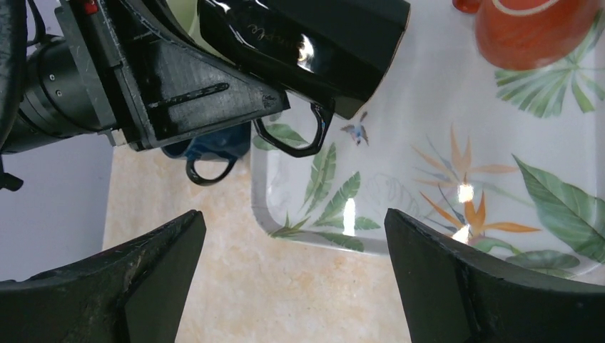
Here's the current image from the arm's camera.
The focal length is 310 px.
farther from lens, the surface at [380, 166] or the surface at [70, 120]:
surface at [380, 166]
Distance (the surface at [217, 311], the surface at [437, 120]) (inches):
14.1
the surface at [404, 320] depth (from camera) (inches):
10.2
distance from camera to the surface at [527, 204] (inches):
8.2
